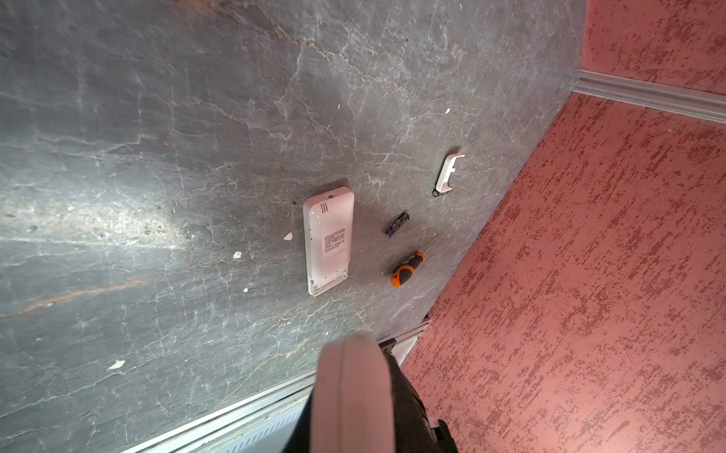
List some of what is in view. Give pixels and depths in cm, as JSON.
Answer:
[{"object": "worktop", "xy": [157, 196], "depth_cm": 16.1}]

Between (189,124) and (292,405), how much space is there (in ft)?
1.513

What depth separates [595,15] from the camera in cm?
48.0

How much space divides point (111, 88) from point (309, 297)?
256mm

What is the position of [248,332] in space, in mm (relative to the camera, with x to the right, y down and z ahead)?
(-122, 111, 282)

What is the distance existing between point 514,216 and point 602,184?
19.3 centimetres

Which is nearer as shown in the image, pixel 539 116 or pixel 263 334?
pixel 263 334

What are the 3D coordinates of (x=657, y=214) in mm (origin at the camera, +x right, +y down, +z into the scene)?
(640, -22, 547)

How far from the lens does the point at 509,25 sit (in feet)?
1.045

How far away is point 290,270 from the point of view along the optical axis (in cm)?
27.7

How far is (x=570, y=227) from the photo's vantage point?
635 millimetres

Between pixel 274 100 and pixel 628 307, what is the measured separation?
79.5 centimetres

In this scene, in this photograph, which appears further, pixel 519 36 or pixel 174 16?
pixel 519 36

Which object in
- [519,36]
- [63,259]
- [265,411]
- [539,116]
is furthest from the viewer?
[539,116]

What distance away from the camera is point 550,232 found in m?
0.658

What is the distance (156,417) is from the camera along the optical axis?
25.5 centimetres

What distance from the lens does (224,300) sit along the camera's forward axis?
0.779 feet

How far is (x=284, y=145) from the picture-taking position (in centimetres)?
20.1
